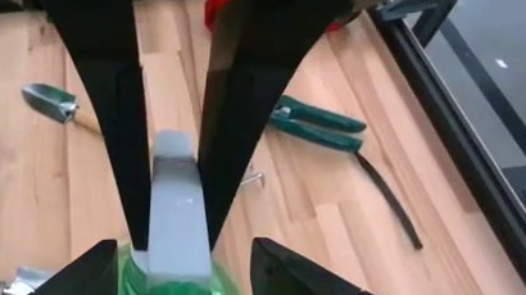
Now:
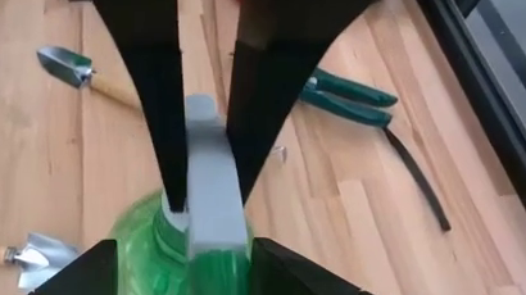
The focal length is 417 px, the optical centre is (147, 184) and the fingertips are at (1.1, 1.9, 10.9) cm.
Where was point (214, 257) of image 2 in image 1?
[171, 290]
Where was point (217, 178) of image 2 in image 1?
[183, 208]
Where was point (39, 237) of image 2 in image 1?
[27, 270]
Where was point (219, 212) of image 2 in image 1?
[180, 241]
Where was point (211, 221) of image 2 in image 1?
[169, 251]
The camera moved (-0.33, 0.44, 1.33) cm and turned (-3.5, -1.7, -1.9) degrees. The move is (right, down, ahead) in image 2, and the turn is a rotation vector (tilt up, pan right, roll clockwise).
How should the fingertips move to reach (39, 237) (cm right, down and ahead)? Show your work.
Match in image 1: (27, 270)
Lens distortion: small
Corrected for the turn = (27, 270) rotated by (3.5, 1.7, 1.9) degrees = (39, 239)
Parallax in y = 239 - 237 = 2 px, too small to triangulate
Depth: about 34.5 cm
Right of the camera = (x - centre x) * depth / focal length = (39 - 147) * 34.5 / 417 = -8.9 cm
Down from the camera = (y - centre y) * depth / focal length = (237 - 184) * 34.5 / 417 = 4.4 cm
From the fingertips = (right, down, depth) - fingertips = (-8.9, 4.4, 34.5) - (1.1, 1.9, 10.9) = (-10.0, 2.5, 23.6) cm
Is that point where the fingertips would close? no
